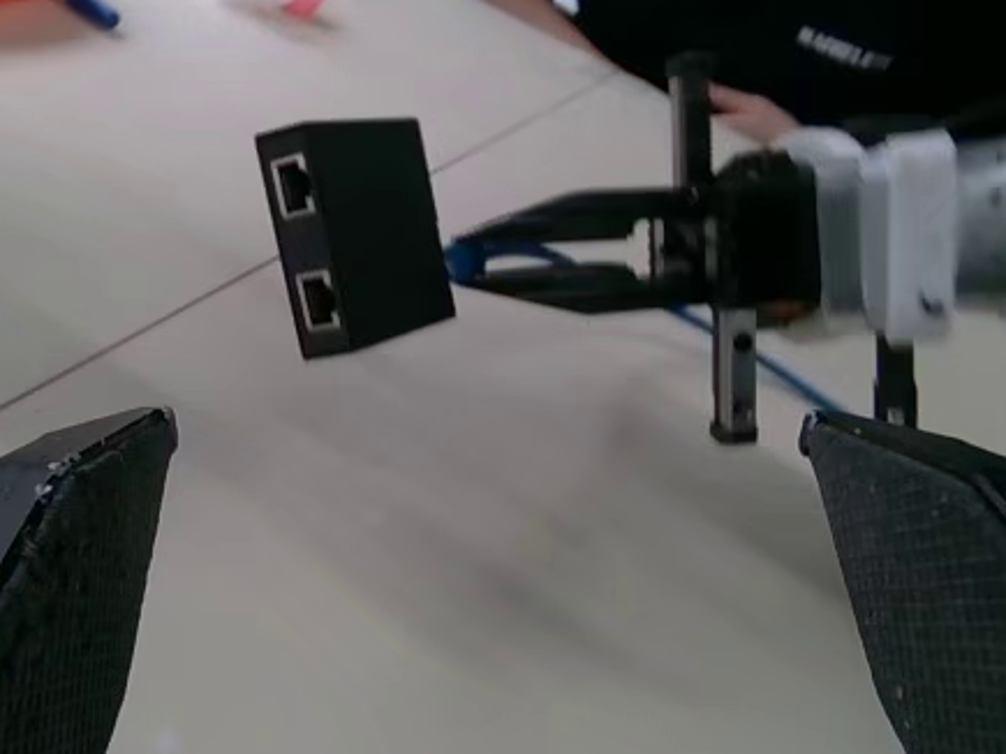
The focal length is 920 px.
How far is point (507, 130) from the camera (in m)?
0.549
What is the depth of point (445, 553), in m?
0.261
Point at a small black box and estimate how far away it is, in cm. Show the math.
Pixel: (350, 200)
Edge pixels: (335, 124), (382, 341)
Span in pixels = sqrt((382 - 335)**2 + (341 - 124)**2) = 222 px
Physical span ~ 5.5 cm
Distance = focal length * physical span / span in pixels = 920 * 5.5 / 222 = 22.8 cm
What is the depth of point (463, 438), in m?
0.303
